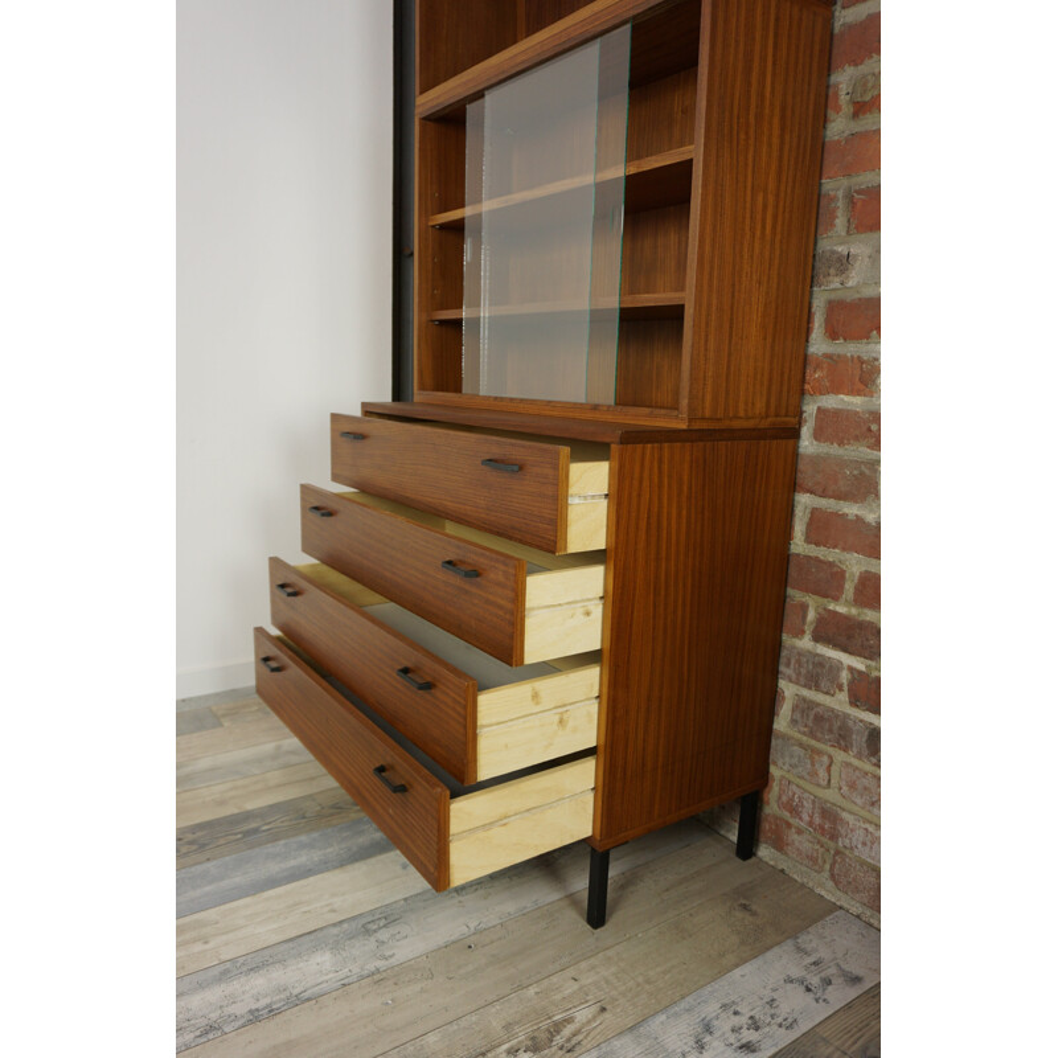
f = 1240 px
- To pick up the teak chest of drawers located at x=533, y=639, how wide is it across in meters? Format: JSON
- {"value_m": 0.88}
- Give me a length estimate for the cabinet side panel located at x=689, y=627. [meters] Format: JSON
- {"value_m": 0.66}
